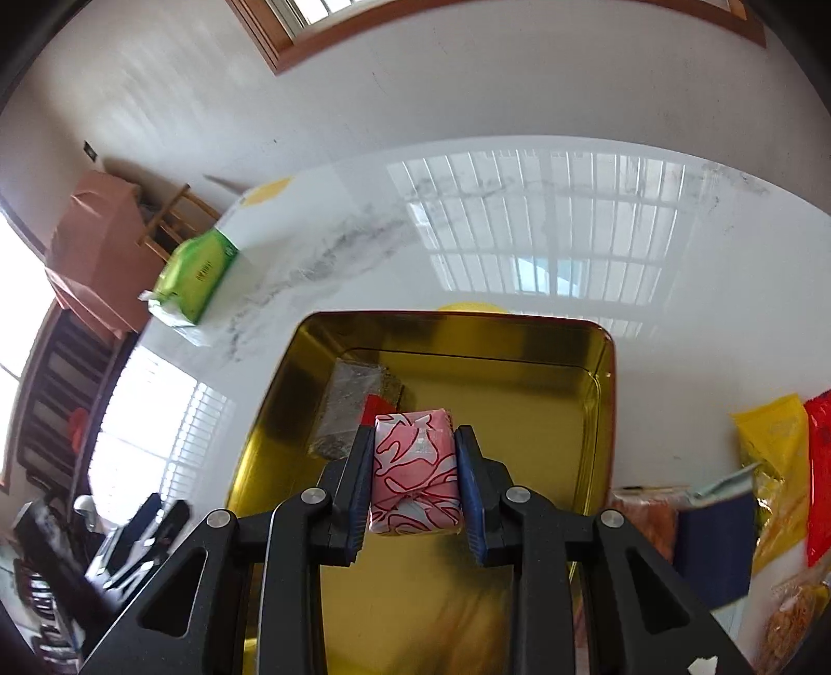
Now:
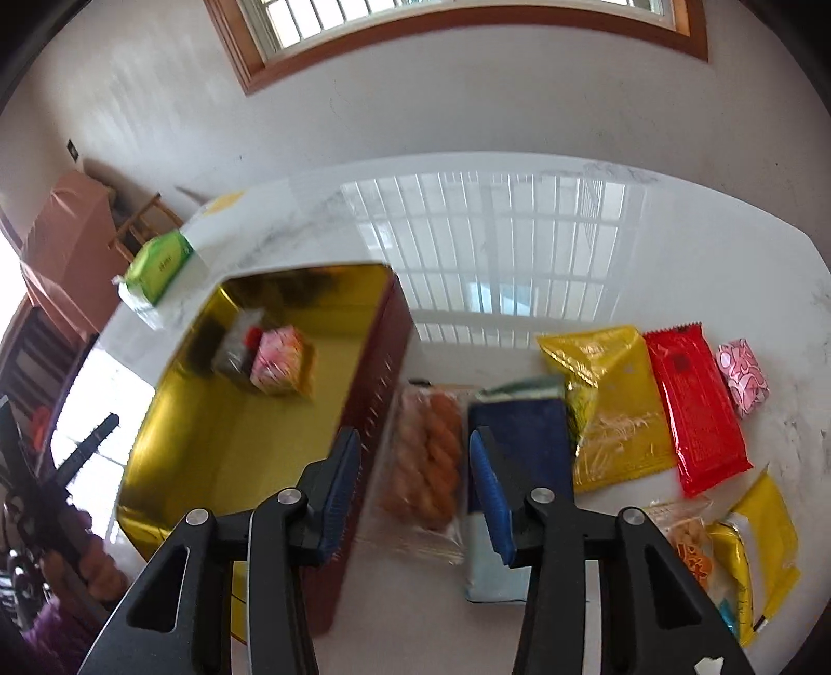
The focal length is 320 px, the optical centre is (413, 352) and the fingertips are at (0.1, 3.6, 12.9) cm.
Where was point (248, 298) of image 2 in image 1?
[341, 337]
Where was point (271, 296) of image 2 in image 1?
[370, 332]
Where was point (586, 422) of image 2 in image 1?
[770, 513]
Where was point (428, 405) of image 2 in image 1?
[646, 518]
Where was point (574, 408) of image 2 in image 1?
[762, 500]
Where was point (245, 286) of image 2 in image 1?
[335, 322]
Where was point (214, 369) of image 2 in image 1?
[314, 451]
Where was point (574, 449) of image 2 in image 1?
[756, 541]
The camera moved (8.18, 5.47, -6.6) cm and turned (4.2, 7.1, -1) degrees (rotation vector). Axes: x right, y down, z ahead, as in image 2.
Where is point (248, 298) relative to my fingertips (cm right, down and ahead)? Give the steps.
In image 1: (341, 337)
Lens distortion: too large to triangulate
Depth by eye ≈ 26.2 cm
Right of the camera ≈ -15.2 cm
Down from the camera ≈ -5.0 cm
From the fingertips = (right, down, depth) - fingertips = (-15.2, -5.0, 26.2) - (0.1, 3.6, 12.9) = (-15.3, -8.6, 13.3) cm
Between the fingers? no
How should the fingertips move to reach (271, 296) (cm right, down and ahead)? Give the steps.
In image 1: (370, 332)
Lens distortion: too large to triangulate
Depth by eye ≈ 25.3 cm
Right of the camera ≈ -12.3 cm
Down from the camera ≈ -4.9 cm
From the fingertips = (right, down, depth) - fingertips = (-12.3, -4.9, 25.3) - (0.1, 3.6, 12.9) = (-12.4, -8.5, 12.4) cm
Between the fingers? no
